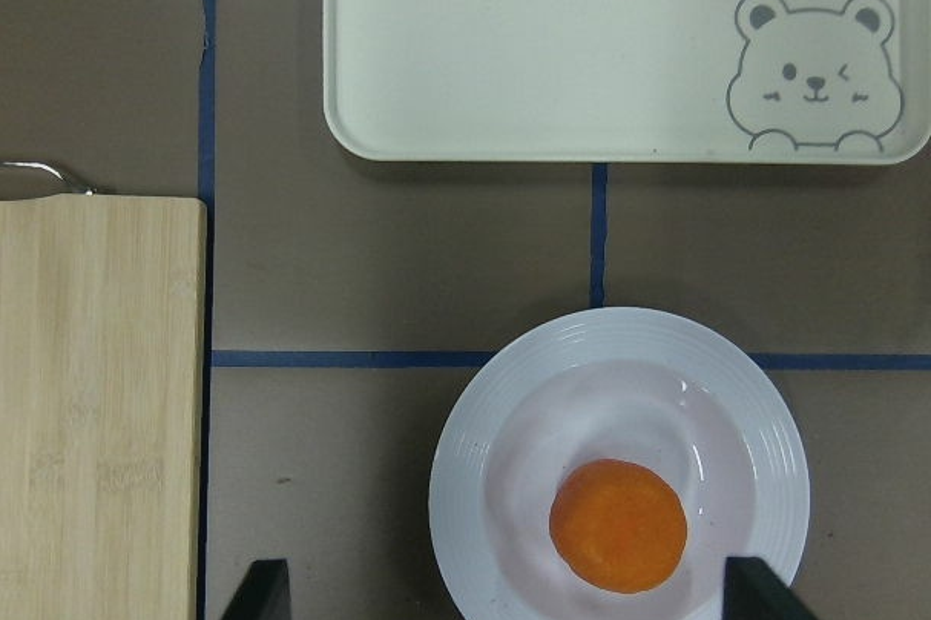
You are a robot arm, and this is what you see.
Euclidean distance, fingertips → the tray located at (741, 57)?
44.1 cm
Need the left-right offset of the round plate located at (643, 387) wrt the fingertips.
right by 11.0 cm
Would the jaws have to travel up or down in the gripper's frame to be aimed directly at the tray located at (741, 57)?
up
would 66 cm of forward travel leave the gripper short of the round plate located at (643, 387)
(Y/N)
N
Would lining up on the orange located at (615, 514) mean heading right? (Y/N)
Y
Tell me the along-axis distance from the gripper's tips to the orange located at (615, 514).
22.3 cm
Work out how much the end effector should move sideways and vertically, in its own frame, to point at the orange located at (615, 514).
right by 8.0 cm and down by 7.4 cm
